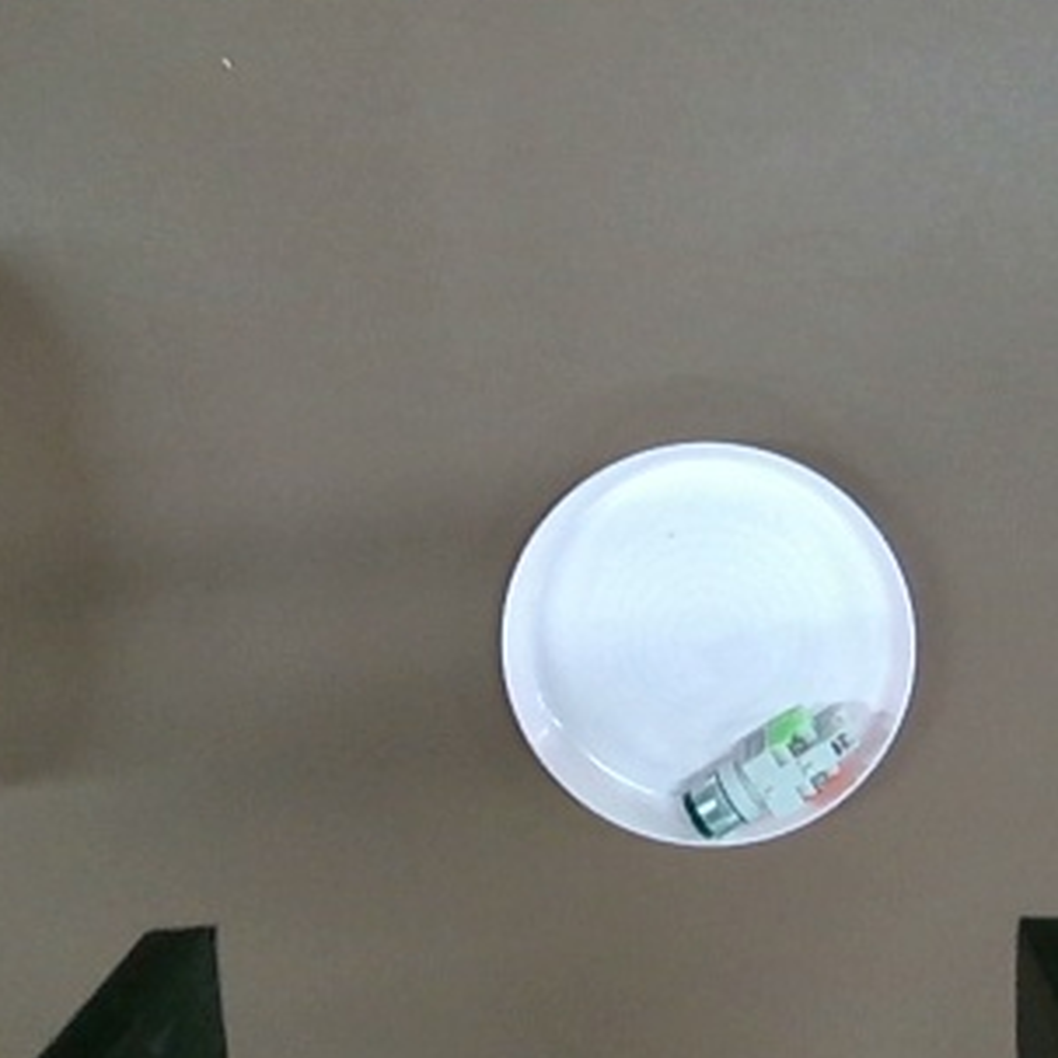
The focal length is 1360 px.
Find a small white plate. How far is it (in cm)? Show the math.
Location: (707, 591)
Edges: (504, 644), (913, 644)
Apparent span = 913 - 504 = 409 px
Real span ≈ 18.3 cm
Depth = focal length * real span / apparent span = 1360 * 18.3 / 409 = 60.9 cm
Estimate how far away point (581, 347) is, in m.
0.605
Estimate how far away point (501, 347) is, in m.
0.607
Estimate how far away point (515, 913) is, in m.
0.640
